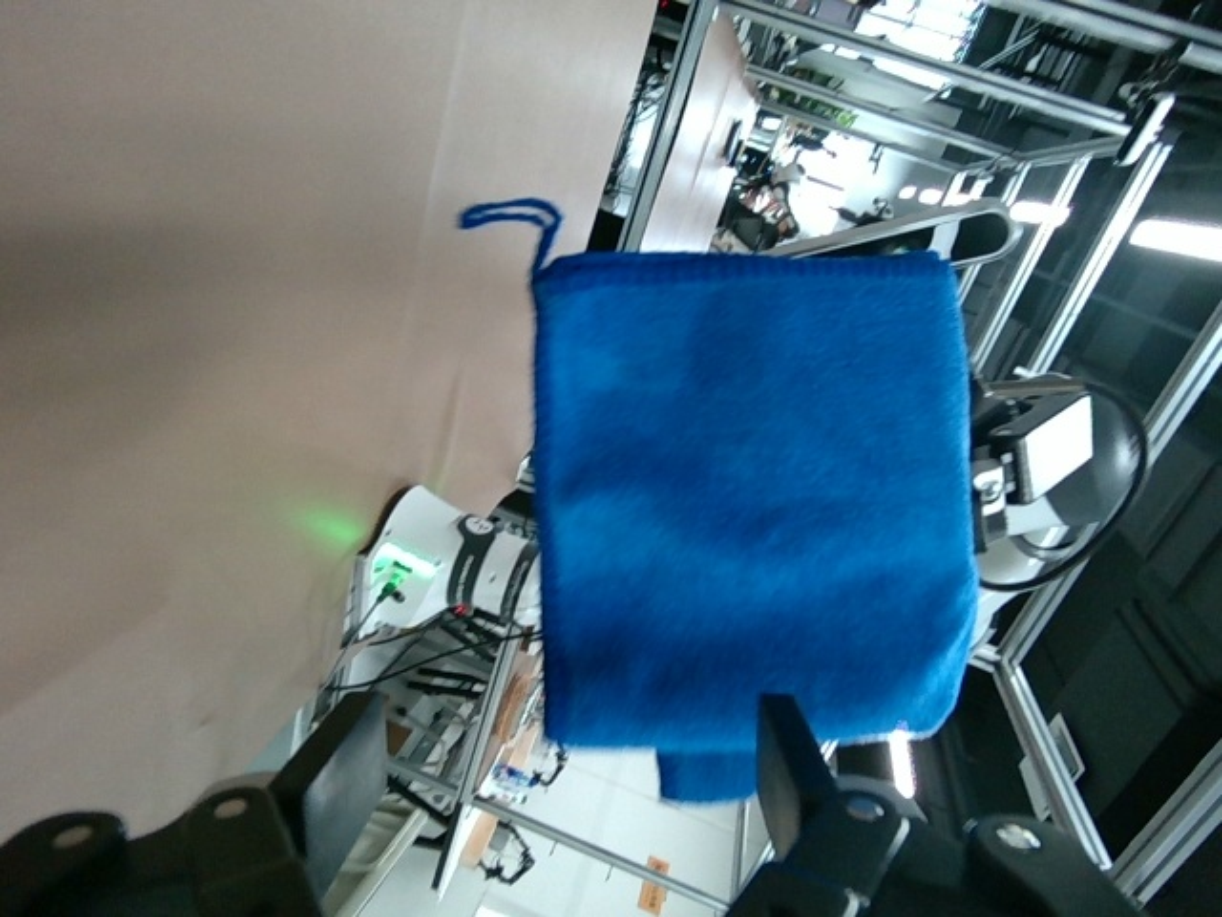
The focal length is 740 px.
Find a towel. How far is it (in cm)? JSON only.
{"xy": [743, 516], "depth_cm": 17.3}
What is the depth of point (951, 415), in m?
0.181
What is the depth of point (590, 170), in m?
1.344
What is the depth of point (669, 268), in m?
0.172
